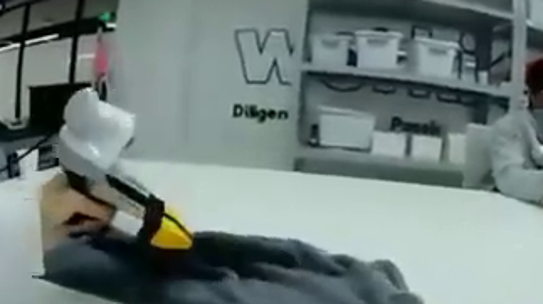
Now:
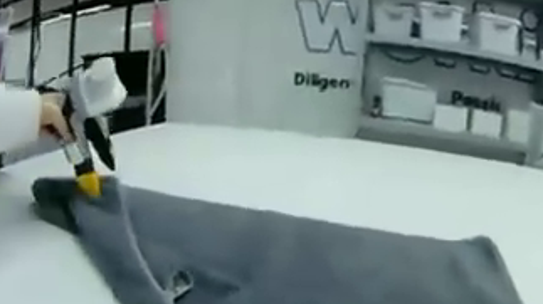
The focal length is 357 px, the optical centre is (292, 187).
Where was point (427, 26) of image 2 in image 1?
[364, 53]
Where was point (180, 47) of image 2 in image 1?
[123, 80]
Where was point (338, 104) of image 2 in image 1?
[276, 135]
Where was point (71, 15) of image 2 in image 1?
[20, 45]
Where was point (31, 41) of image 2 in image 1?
out of view
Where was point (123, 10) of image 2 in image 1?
[69, 41]
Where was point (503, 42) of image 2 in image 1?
[441, 66]
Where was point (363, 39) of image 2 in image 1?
[301, 69]
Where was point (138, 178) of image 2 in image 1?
hidden
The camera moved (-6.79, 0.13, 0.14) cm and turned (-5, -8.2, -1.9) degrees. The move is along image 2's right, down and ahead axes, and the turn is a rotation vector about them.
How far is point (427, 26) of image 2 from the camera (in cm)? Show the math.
Match in image 1: (364, 53)
Lens distortion: too large to triangulate
Depth: about 192.5 cm
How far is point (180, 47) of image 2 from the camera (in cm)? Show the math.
Match in image 1: (123, 80)
Lens distortion: too large to triangulate
Depth: about 280.3 cm
